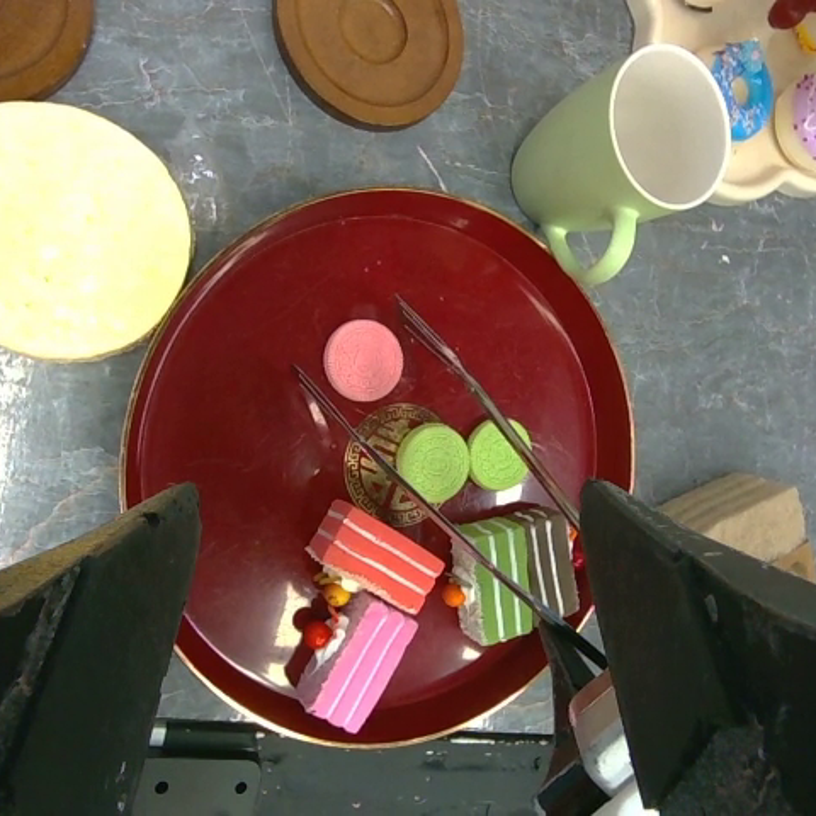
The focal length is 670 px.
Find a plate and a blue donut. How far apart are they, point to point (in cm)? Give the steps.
Plate: at (221, 420), depth ≈ 34.0 cm
Blue donut: at (738, 60), depth ≈ 43.8 cm
Gap across the image ≈ 39.6 cm
Depth gap = 43.8 − 34.0 = 9.8 cm
Distance = √(gap across the image² + depth gap²) = √(39.6² + 9.8²) = 40.8 cm
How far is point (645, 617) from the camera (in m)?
0.109
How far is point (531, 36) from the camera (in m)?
0.415
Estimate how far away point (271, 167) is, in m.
0.350
